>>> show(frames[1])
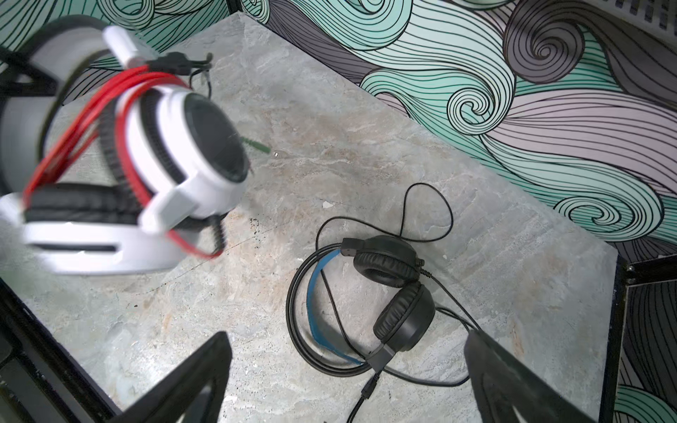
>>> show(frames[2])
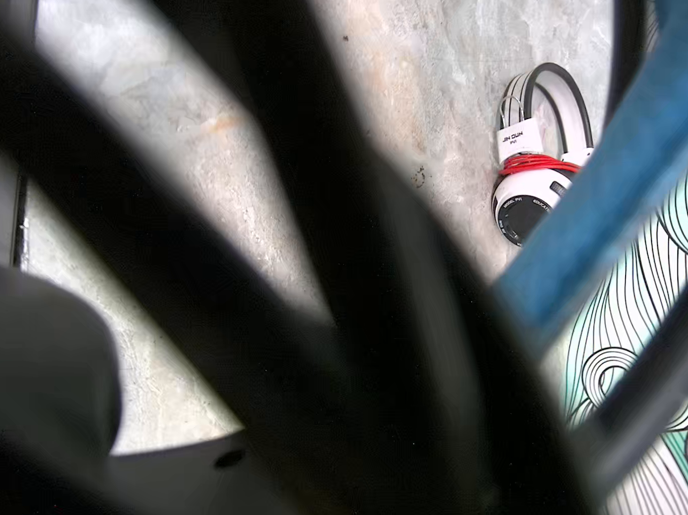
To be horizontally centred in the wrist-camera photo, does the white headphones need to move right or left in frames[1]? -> Right
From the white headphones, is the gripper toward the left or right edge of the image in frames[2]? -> Left
